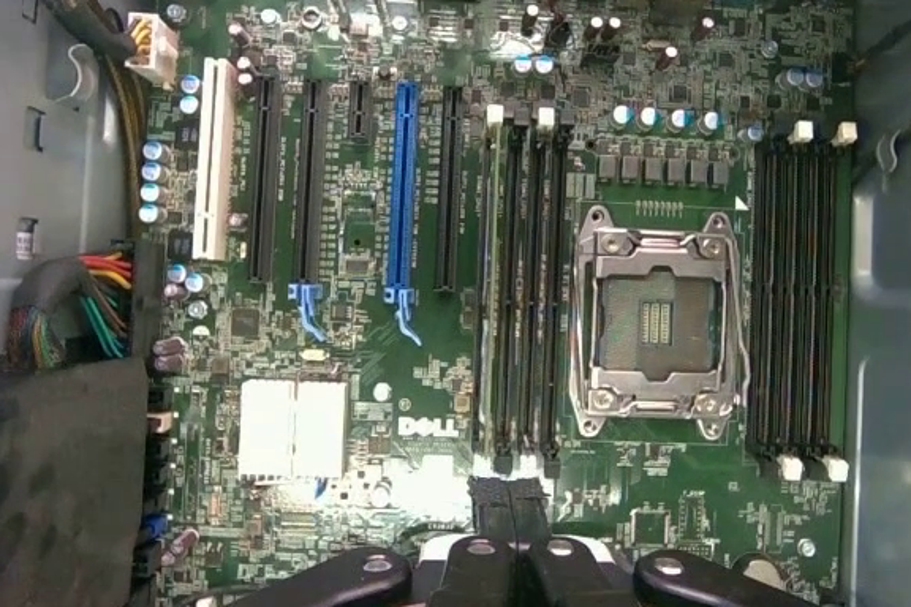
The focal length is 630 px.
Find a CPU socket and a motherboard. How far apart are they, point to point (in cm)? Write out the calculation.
CPU socket: pixel (658, 337), depth: about 28.0 cm
Motherboard: pixel (521, 236), depth: about 28.0 cm
Offset across the image: about 7.7 cm
Depth offset = 28.0 - 28.0 = 0.0 cm
Total distance = sqrt(offset across the image^2 + depth offset^2) = sqrt(7.7^2 + 0.0^2) = 7.7 cm
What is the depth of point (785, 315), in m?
0.281
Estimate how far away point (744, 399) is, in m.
0.278
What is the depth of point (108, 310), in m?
0.241
